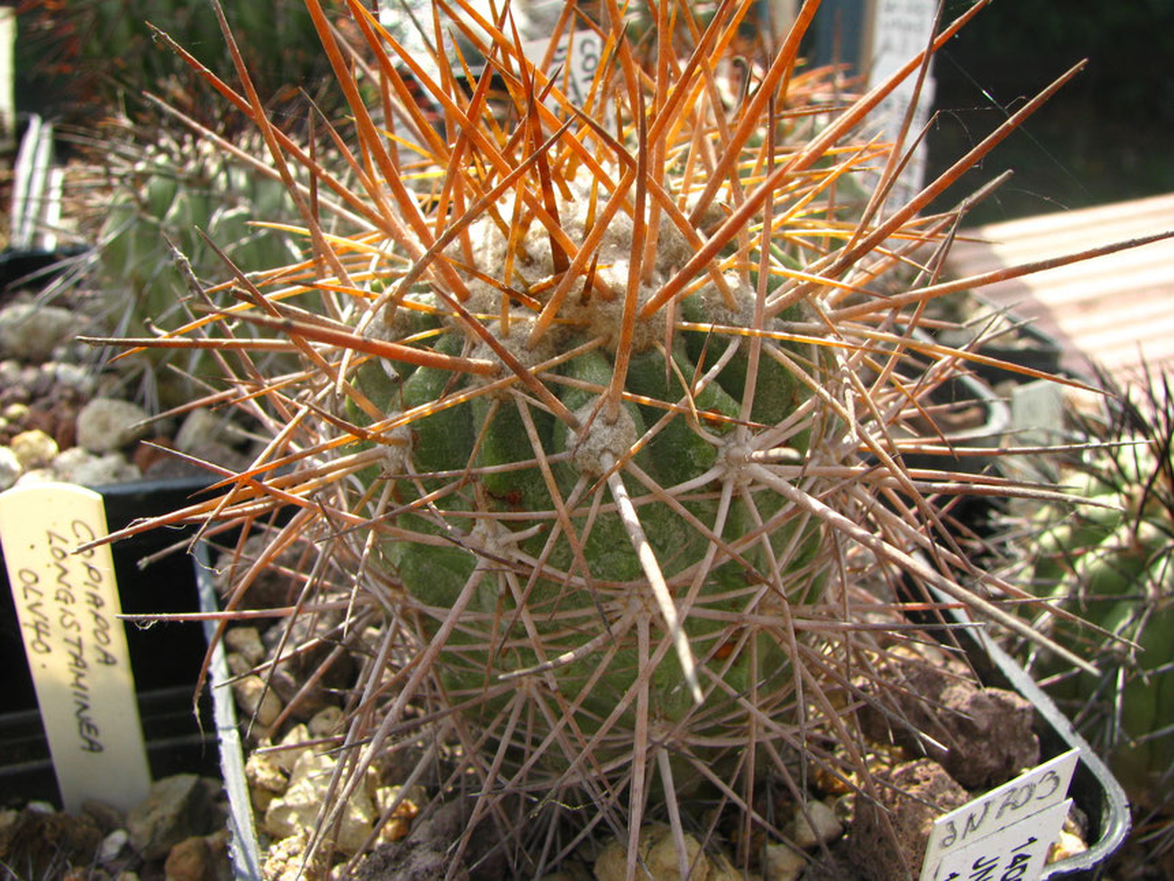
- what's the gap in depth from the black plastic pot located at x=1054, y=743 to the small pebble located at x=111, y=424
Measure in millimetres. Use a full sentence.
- The extra depth of the small pebble located at x=111, y=424 over the black plastic pot located at x=1054, y=743 is 62 mm.
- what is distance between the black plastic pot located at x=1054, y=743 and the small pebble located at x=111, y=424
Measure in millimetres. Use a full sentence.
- The vector from the black plastic pot located at x=1054, y=743 to the small pebble located at x=111, y=424 has a length of 150 mm.
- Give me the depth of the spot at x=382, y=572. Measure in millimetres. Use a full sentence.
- Measured from the camera, the spot at x=382, y=572 is 168 mm away.
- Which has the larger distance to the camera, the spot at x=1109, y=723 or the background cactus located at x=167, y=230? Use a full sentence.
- When the spot at x=1109, y=723 and the background cactus located at x=167, y=230 are compared by camera distance, the farther is the background cactus located at x=167, y=230.
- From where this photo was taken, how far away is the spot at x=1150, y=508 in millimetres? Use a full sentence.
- The depth of the spot at x=1150, y=508 is 208 mm.
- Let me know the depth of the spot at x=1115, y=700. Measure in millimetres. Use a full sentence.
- The camera is separated from the spot at x=1115, y=700 by 203 mm.
